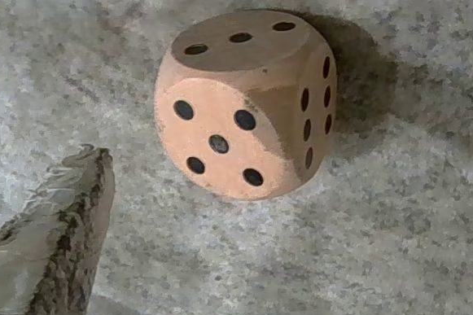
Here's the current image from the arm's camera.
Q: Give me the width of the die located at (246, 98), please.
A: 2.5 in
Q: Find the distance between the die located at (246, 98) and the camera.
A: 6.0 in
